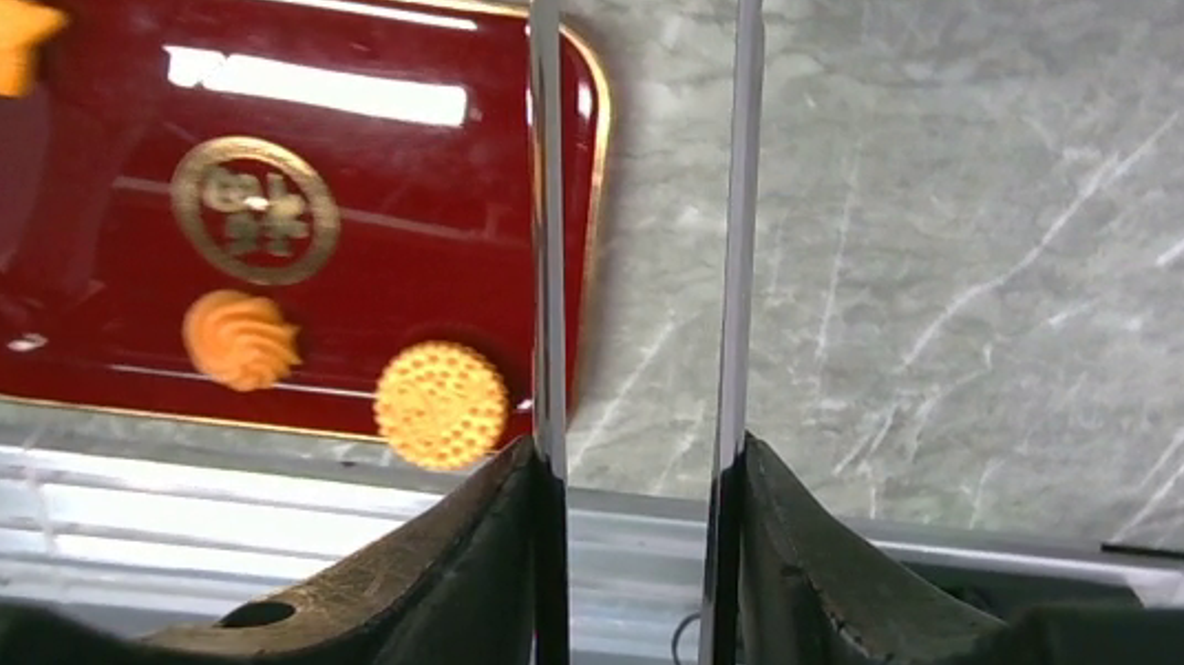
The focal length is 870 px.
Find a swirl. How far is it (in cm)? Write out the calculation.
Pixel: (239, 339)
Endpoints: (184, 340), (294, 340)
Size in pixels = 294 - 184 = 110 px
Actual size ≈ 4.0 cm
Distance from the camera = focal length · actual size / size in pixels = 870 · 4.0 / 110 = 31.6 cm
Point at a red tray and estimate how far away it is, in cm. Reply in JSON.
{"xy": [367, 102], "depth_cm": 28.6}
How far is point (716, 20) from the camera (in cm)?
27.8
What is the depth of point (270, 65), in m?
0.278
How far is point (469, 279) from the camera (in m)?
0.319
